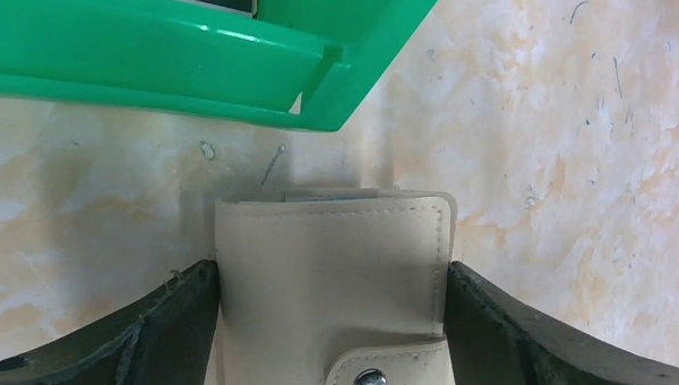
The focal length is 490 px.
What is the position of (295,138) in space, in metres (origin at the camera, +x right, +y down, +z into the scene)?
(-0.015, -0.018, 0.166)

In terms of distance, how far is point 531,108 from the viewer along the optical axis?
239 millimetres

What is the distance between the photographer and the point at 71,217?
5.05 inches

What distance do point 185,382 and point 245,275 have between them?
0.032 metres

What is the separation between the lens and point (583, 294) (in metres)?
0.285

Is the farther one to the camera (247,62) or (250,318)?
(250,318)

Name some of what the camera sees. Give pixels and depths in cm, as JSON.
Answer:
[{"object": "card holder", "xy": [332, 318], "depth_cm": 13.6}]

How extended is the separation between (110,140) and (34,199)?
0.96 inches

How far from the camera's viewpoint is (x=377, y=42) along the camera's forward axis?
11.5 centimetres

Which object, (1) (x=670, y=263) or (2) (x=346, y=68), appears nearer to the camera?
(2) (x=346, y=68)

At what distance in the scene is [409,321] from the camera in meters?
0.141

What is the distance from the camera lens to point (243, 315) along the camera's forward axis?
0.452 feet

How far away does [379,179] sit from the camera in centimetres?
18.8

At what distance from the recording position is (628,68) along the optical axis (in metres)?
0.290

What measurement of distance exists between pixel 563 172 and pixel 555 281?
2.33 inches

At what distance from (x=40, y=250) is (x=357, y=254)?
0.084m

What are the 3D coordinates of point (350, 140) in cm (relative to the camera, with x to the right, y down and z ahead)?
(0.4, -1.9, 17.9)

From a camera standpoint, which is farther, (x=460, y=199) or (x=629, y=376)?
(x=460, y=199)
